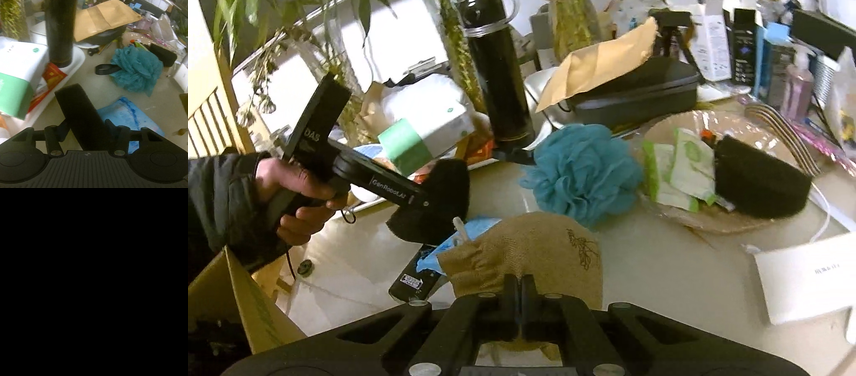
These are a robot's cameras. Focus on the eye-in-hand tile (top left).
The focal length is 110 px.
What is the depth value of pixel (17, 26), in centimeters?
18.1cm

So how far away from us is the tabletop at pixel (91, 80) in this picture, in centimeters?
25.5cm

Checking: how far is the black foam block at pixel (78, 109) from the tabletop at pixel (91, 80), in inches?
4.7in

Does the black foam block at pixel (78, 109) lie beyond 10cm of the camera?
yep

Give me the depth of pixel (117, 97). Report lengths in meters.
0.243m

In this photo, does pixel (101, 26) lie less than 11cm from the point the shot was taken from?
nope

